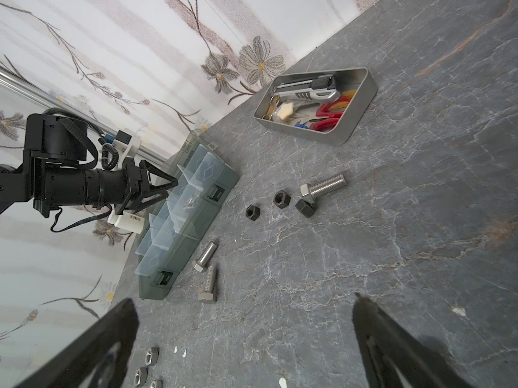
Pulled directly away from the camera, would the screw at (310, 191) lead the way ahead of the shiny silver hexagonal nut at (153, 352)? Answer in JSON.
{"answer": "no"}
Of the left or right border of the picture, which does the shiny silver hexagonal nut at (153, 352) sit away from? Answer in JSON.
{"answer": "right"}
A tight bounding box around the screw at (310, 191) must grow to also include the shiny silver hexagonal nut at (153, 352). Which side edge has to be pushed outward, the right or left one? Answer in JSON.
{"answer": "left"}
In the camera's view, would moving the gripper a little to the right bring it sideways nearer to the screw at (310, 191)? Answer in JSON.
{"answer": "yes"}
